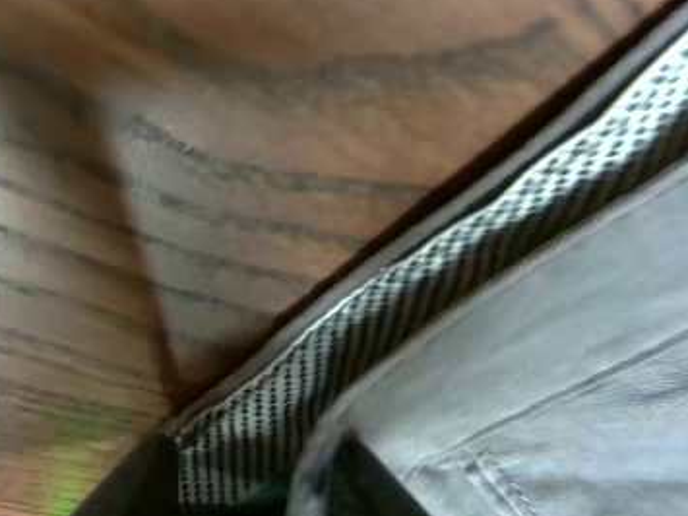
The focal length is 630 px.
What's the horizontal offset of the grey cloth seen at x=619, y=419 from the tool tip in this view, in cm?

6.0cm right or so.

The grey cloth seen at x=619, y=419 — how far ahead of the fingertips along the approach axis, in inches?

Close to 0.3in.

